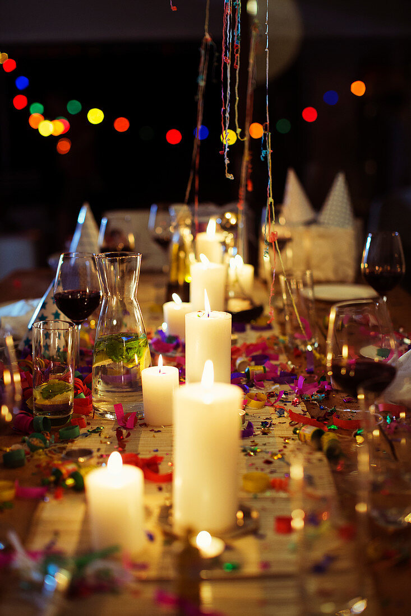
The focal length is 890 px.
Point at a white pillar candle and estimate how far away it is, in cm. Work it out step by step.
Position in the image: (206, 456)
Edge pixels: (203, 530), (208, 362)
Size in the image = √((208 − 203)² + (530 − 362)²) = 168 px
True size ≈ 17.7 cm
Depth = focal length × true size / size in the image = 890 × 17.7 / 168 = 93.8 cm
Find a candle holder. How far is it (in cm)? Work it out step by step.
Position in the image: (235, 531)
Edge pixels: (157, 521), (258, 524)
Size in the image = √((258 − 157)² + (524 − 521)²) = 101 px
True size ≈ 11.0 cm
Depth = focal length × true size / size in the image = 890 × 11.0 / 101 = 96.9 cm
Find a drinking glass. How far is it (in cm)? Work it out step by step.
Position in the image: (77, 288)
Edge pixels: (77, 252), (78, 363)
Size in the image = √((78 − 77)² + (363 − 252)²) = 111 px
True size ≈ 17.4 cm
Depth = focal length × true size / size in the image = 890 × 17.4 / 111 = 139.5 cm
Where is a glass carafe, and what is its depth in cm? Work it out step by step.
Position in the image: (118, 337)
Edge pixels: (115, 418), (121, 252)
Size in the image = √((121 − 115)² + (418 − 252)²) = 166 px
True size ≈ 23.6 cm
Depth = focal length × true size / size in the image = 890 × 23.6 / 166 = 126.5 cm
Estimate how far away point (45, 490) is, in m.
1.034
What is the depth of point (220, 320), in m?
1.207
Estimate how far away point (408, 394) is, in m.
1.198
